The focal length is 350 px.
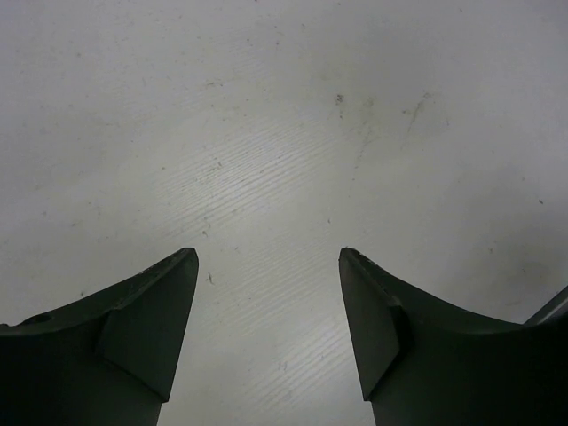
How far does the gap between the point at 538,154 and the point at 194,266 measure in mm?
401

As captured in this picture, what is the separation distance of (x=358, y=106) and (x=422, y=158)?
0.263 feet

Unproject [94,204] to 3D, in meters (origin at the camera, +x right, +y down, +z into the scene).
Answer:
(-0.133, -0.010, 0.250)

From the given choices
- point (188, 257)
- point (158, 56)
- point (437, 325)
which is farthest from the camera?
point (158, 56)

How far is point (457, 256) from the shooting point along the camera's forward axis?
32.3 centimetres

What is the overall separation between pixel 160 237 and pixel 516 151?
1.217ft

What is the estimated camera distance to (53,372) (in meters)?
0.058

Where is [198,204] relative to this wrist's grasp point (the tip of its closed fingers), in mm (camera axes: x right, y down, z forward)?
(-57, -27, 120)

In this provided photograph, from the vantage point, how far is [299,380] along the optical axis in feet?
0.869

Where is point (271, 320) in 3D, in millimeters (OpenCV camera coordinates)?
(-5, 80, 268)

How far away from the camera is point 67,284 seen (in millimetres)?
236

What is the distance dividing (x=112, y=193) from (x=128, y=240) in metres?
0.038

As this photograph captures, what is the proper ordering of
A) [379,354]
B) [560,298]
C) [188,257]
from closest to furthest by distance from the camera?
[379,354] < [188,257] < [560,298]

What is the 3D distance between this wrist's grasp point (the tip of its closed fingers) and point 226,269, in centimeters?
12.3

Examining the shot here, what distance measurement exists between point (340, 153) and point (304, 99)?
0.191ft

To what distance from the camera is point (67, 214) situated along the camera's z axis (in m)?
0.244

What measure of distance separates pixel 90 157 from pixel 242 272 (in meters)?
0.143

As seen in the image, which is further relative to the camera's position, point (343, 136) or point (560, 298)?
point (560, 298)

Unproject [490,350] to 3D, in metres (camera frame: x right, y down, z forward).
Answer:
(0.028, 0.018, 0.046)

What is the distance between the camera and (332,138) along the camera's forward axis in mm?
311

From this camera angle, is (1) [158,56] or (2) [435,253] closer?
(1) [158,56]

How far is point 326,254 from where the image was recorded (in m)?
0.289

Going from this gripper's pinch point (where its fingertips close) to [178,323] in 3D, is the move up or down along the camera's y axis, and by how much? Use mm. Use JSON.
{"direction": "down", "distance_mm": 21}

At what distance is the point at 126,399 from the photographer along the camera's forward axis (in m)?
0.083

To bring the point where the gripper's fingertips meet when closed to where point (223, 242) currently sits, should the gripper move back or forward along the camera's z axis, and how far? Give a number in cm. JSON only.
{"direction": "forward", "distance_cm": 11.9}

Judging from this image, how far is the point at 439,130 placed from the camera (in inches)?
13.57

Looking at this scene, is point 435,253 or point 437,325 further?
point 435,253
